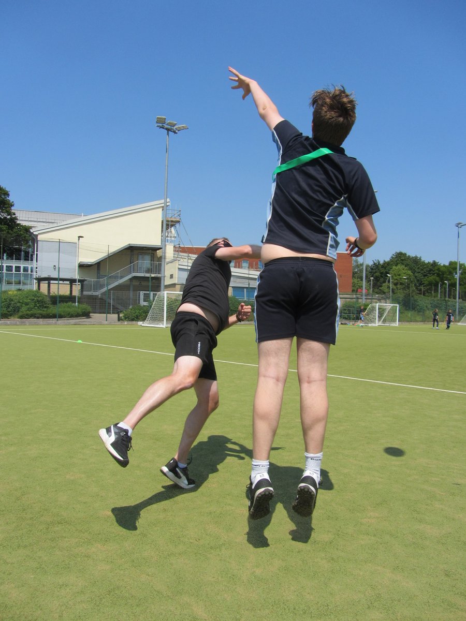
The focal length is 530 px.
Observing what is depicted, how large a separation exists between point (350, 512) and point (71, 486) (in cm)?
168

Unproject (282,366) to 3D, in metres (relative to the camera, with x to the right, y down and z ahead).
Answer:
(0.27, 0.30, 2.85)

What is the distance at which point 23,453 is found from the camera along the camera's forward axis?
399cm

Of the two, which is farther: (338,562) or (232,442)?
(232,442)

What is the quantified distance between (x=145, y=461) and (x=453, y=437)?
8.96ft

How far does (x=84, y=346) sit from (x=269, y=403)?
1185 centimetres

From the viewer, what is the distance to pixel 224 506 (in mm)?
3043

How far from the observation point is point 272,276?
9.21 feet

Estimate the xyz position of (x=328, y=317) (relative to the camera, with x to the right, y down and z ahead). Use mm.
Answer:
(507, 37, 2840)

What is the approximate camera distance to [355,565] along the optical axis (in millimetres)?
2367

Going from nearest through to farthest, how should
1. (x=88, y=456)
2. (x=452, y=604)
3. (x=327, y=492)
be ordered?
1. (x=452, y=604)
2. (x=327, y=492)
3. (x=88, y=456)

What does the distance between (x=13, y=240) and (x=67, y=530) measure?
174ft

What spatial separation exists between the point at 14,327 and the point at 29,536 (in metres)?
23.5

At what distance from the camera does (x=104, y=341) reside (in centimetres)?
1650

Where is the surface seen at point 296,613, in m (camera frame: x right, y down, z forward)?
(0.24, 1.12, 1.98)

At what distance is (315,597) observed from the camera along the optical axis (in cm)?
209

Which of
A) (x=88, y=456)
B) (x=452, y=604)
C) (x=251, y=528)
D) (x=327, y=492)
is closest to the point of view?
(x=452, y=604)

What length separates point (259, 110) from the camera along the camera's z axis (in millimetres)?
3211

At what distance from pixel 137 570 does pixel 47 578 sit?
1.19ft

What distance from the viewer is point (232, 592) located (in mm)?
2107

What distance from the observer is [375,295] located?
68875 millimetres

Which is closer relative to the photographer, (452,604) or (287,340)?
(452,604)

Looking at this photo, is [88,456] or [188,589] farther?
[88,456]
